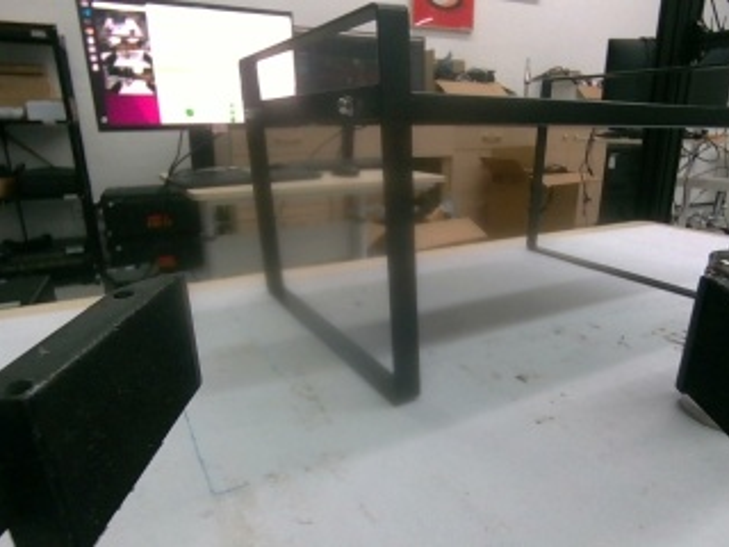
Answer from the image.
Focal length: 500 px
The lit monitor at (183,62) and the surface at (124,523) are 1.58 metres apart.
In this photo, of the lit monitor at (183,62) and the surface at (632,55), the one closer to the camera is the lit monitor at (183,62).
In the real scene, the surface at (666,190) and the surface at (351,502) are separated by 1.59 metres, point to point.
